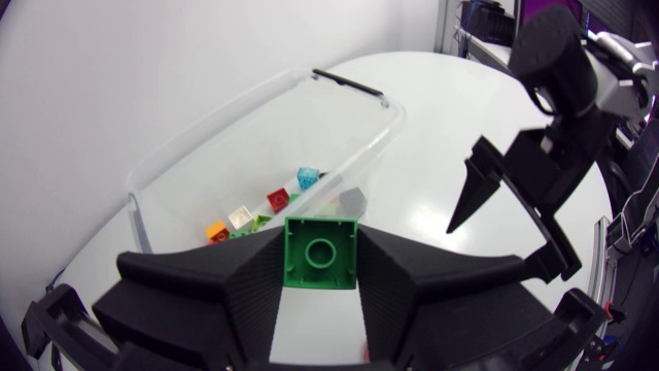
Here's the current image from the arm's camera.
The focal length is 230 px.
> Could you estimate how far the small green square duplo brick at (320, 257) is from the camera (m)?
0.10 m
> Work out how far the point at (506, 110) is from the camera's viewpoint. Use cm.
49 cm
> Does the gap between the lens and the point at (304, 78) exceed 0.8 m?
No
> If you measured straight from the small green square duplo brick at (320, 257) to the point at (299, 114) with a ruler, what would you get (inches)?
11 in
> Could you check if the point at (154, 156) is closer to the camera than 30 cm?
Yes
